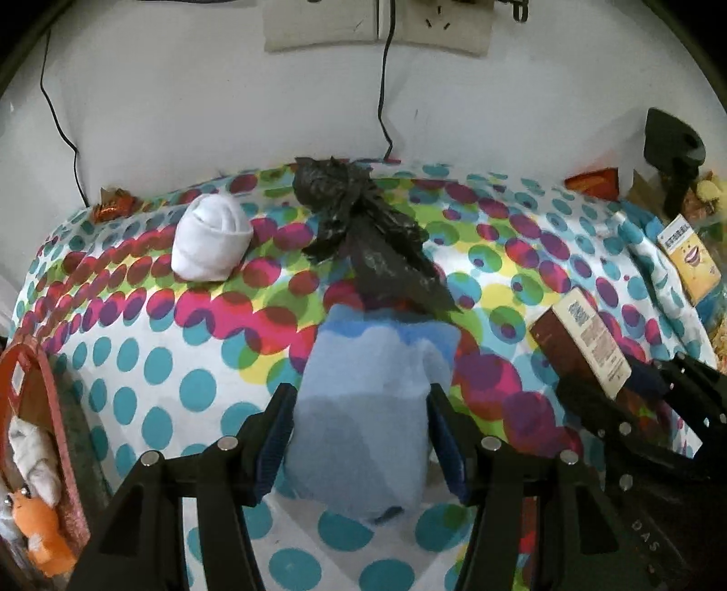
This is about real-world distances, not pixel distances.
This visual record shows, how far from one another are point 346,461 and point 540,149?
301 mm

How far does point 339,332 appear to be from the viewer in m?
0.124

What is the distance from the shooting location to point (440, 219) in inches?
7.28

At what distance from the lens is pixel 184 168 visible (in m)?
0.213

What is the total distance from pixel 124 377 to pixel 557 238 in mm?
332

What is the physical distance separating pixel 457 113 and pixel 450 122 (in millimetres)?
11

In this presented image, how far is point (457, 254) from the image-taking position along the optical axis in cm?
16.8

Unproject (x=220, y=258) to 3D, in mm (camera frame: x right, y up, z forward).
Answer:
(-79, 31, 144)

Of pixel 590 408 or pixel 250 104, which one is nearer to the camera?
pixel 590 408

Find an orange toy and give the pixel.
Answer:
(41, 532)

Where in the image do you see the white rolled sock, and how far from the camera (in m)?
(211, 241), 0.135 m

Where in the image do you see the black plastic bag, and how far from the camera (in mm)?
[364, 237], 124 mm

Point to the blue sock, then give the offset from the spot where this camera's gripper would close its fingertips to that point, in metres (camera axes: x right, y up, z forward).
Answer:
(368,409), offset (0.004, 0.000, -0.033)

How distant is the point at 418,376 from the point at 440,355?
0.016 meters

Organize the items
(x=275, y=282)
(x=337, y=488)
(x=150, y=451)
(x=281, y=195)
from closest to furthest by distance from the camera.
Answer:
(x=150, y=451)
(x=337, y=488)
(x=275, y=282)
(x=281, y=195)

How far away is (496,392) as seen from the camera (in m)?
0.124

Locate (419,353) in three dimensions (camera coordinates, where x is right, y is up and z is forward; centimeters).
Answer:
(2.5, -1.7, 11.4)

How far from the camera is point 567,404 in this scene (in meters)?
0.109

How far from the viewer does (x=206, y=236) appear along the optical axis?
0.437 feet

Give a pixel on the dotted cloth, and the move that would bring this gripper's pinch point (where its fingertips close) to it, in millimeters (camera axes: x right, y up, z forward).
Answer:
(200, 391), offset (-83, -6, -4)

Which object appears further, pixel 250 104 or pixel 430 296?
pixel 250 104

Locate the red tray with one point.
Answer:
[50, 409]

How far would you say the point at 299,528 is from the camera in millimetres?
94
